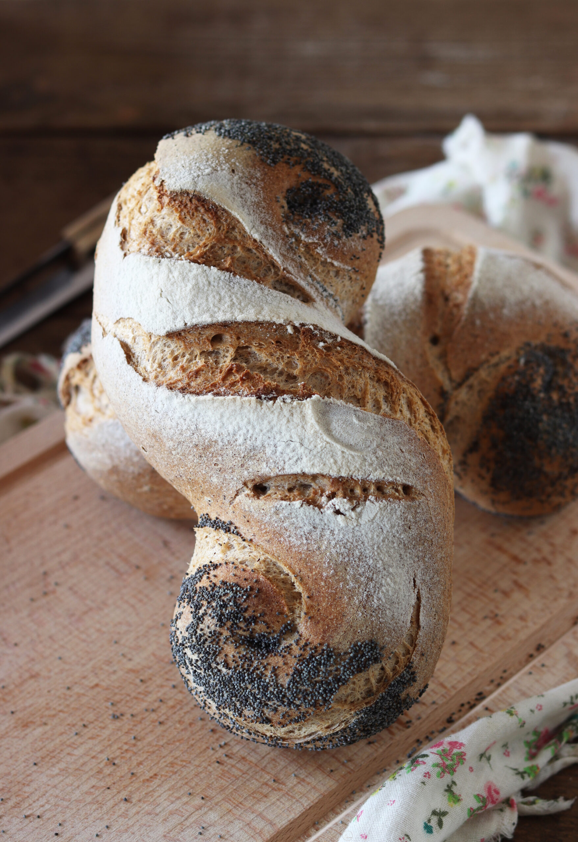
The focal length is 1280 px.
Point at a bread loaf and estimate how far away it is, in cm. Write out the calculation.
Pixel: (278, 432)
Opposite edges: (206, 125), (350, 739)
Span in the image = sqrt((350 - 206)^2 + (739 - 125)^2) = 631 px
Real span ≈ 22.2 cm
Depth = focal length * real span / span in the image = 1280 * 22.2 / 631 = 45.0 cm
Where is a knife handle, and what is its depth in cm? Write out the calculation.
Pixel: (87, 229)
Opposite edges: (72, 252), (114, 194)
Span in the image = sqrt((114 - 72)^2 + (252 - 194)^2) = 72 px
Real span ≈ 3.6 cm
Depth = focal length * real span / span in the image = 1280 * 3.6 / 72 = 64.0 cm
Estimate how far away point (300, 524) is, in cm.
43.8
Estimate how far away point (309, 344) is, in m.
0.452
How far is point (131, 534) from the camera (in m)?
0.546
